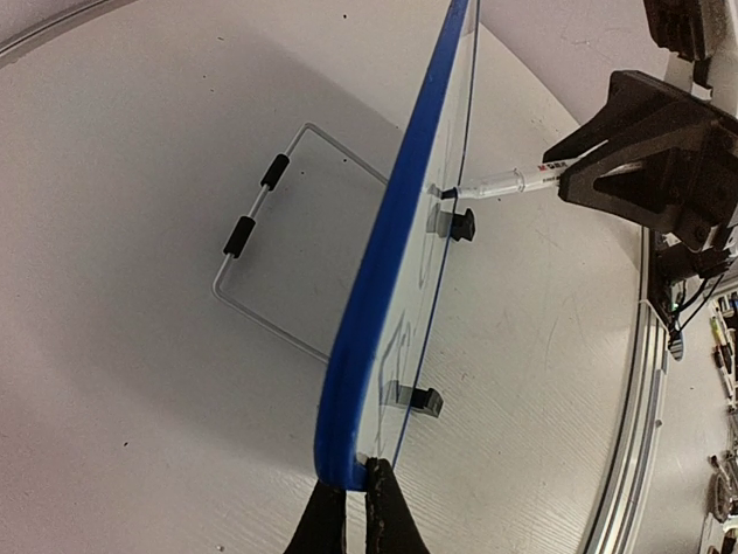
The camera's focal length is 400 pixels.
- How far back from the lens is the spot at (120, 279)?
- Approx. 0.210 metres.
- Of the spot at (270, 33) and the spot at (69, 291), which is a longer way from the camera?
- The spot at (270, 33).
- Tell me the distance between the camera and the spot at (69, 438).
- Approx. 0.166 metres.
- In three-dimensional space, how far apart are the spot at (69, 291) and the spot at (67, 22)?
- Approx. 0.267 metres.
